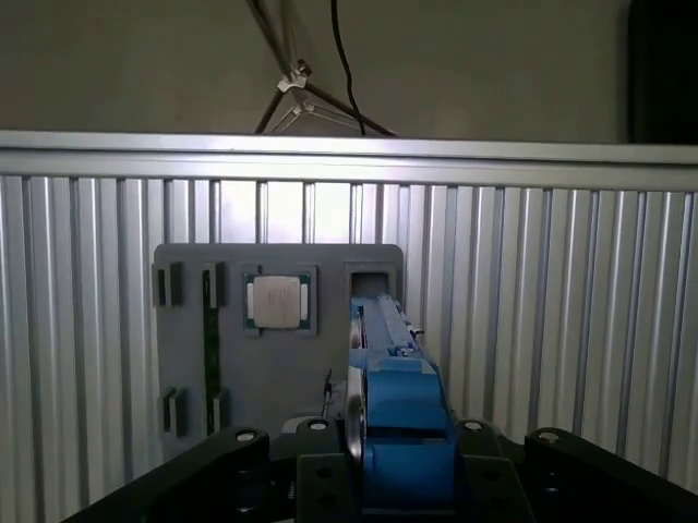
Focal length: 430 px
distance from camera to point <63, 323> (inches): 14
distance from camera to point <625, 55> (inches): 44
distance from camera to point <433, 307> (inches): 14
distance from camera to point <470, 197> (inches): 14
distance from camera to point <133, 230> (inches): 14
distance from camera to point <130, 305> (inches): 14
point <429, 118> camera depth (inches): 44
